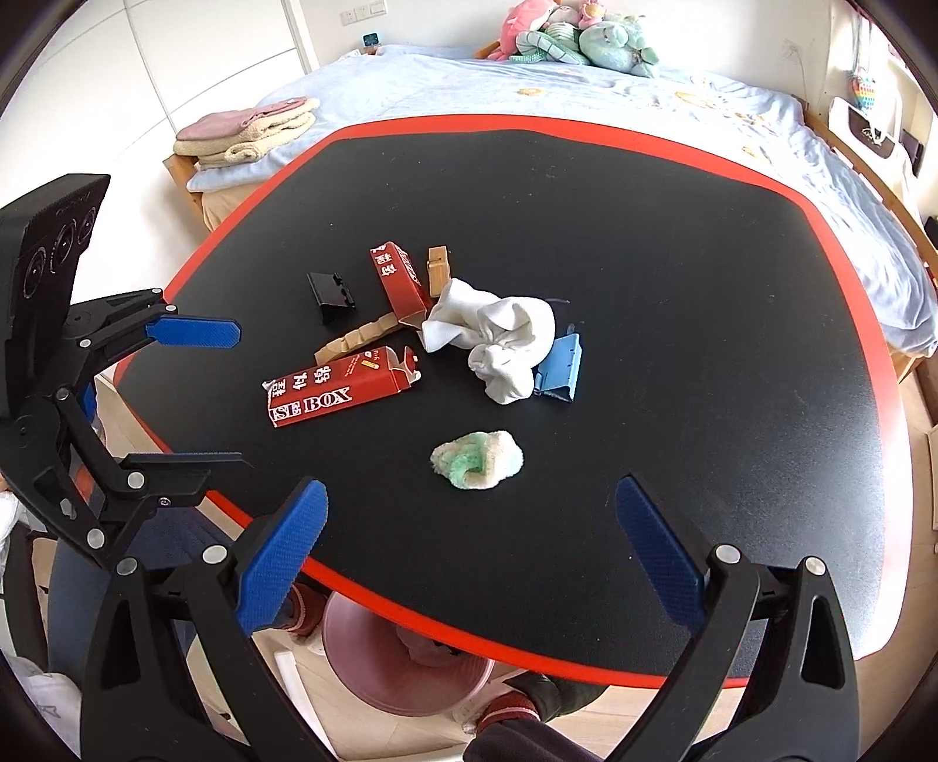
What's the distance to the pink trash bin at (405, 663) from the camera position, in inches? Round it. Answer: It's about 17 in away.
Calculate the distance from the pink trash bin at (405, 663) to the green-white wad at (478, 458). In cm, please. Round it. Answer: Best guess: 50 cm.
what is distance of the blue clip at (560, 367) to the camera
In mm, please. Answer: 168 mm or so.
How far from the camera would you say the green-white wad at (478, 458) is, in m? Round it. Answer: Looks like 0.15 m.
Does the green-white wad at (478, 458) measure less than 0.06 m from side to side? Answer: Yes.
